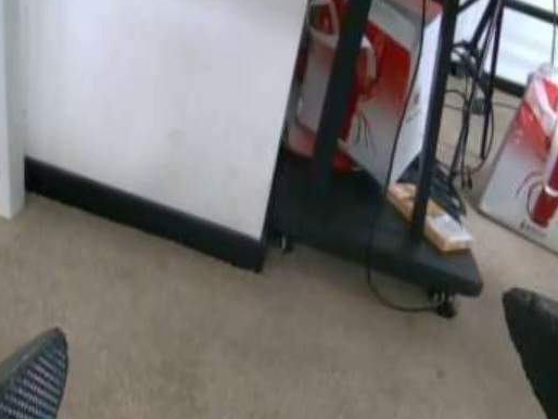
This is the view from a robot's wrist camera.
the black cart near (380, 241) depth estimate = 99.9 centimetres
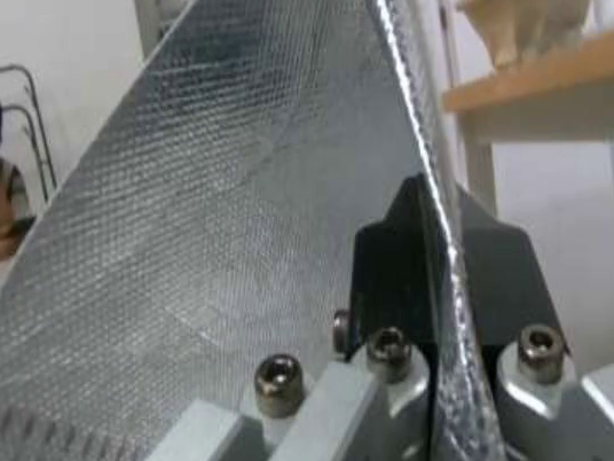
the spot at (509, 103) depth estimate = 48.8 centimetres
